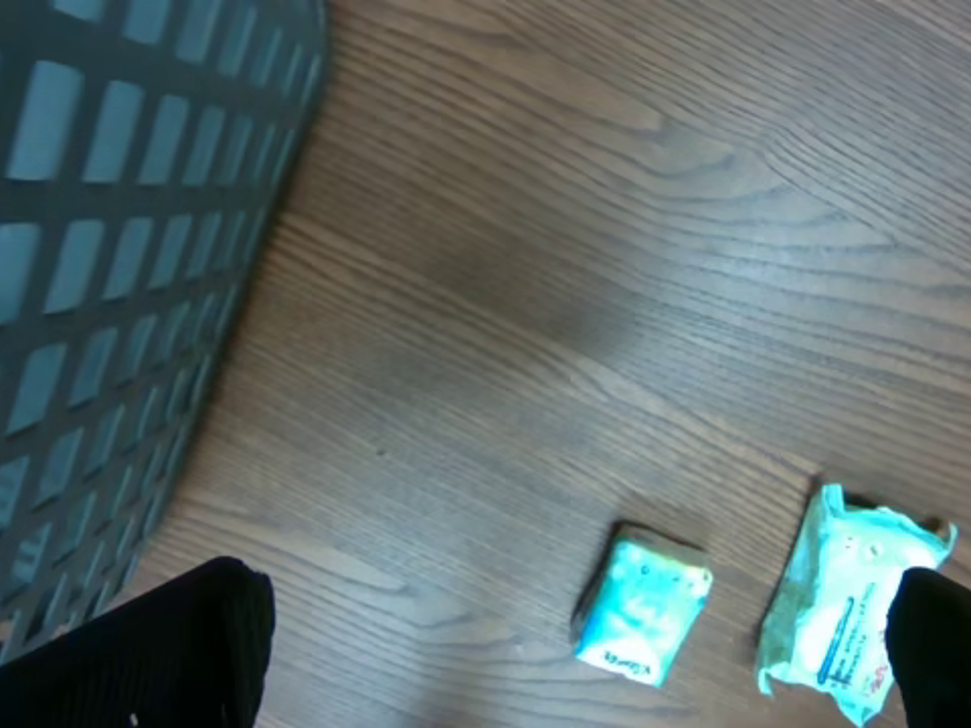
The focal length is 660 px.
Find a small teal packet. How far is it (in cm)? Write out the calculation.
Position in the image: (644, 597)
Edges: (610, 669), (673, 543)
Size in the image = √((673 - 610)² + (669 - 543)²) = 141 px
Physical size ≈ 7.5 cm
Distance from the camera = focal length · physical size / size in the image = 660 · 7.5 / 141 = 35.1 cm
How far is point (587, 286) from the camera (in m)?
0.33
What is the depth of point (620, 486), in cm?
35.4
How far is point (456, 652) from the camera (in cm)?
37.9
